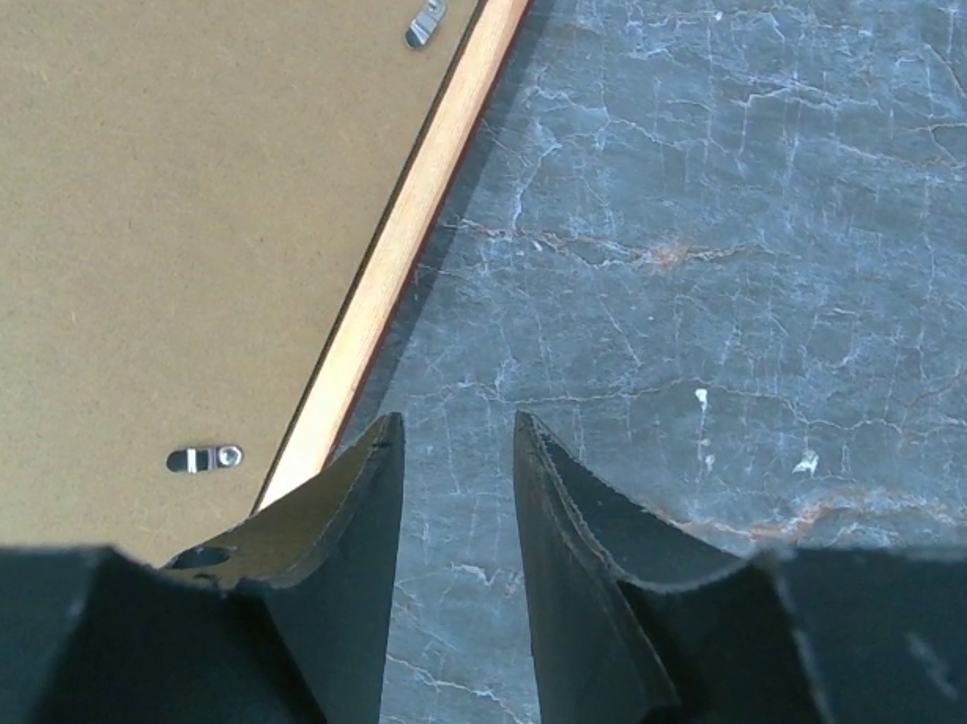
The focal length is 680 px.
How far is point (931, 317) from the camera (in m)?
0.267
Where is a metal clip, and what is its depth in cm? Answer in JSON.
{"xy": [189, 460], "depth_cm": 25.2}
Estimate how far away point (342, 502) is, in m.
0.093
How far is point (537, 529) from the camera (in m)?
0.096
